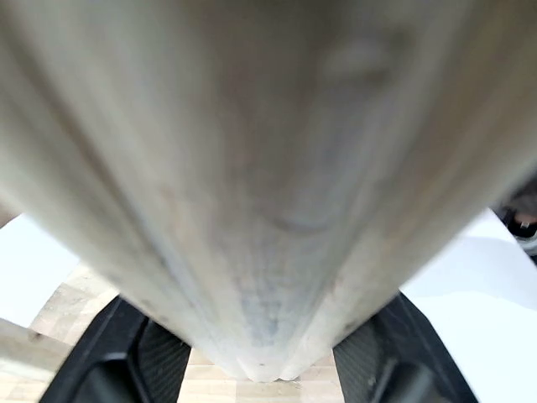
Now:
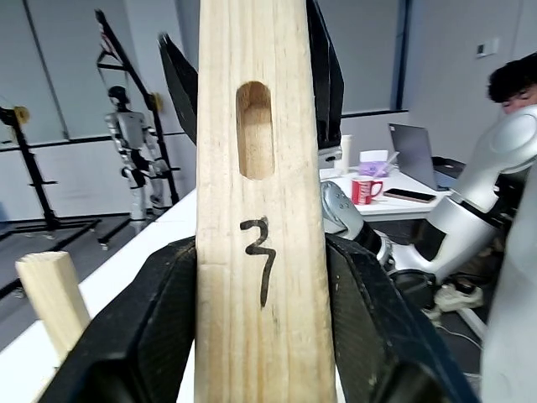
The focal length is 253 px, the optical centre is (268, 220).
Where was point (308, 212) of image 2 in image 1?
moved
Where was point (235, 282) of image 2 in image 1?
moved
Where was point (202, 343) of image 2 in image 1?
moved
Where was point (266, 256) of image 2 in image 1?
moved
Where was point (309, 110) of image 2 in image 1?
moved
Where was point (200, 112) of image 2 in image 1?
moved
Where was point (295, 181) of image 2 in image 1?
moved
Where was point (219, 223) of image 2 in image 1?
moved
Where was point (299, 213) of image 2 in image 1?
moved
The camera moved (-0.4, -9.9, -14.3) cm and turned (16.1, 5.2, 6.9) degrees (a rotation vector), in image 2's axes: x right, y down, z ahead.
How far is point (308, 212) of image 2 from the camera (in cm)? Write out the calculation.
In image 1: it moved, so can't triangulate
Depth: about 8.0 cm
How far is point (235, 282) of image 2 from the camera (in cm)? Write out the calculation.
In image 1: it moved, so can't triangulate
Depth: about 7.7 cm
